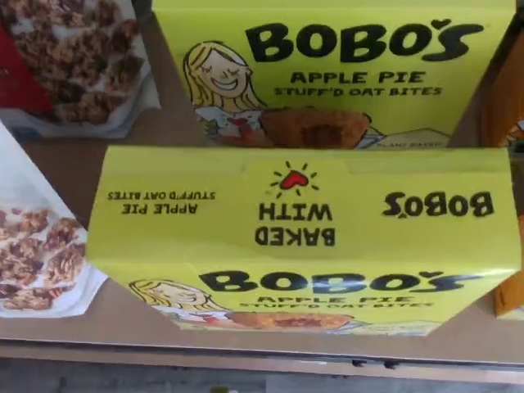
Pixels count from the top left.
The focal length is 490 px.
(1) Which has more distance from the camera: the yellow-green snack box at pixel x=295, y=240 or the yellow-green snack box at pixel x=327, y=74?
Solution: The yellow-green snack box at pixel x=327, y=74.
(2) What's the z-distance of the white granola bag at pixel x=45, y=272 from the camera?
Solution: Approx. 27.4 cm.
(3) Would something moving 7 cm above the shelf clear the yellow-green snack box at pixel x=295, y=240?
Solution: Nope.
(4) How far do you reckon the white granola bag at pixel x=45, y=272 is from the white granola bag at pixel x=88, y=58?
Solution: Approx. 12.9 cm.
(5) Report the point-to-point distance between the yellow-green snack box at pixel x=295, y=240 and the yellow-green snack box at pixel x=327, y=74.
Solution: Approx. 10.8 cm.
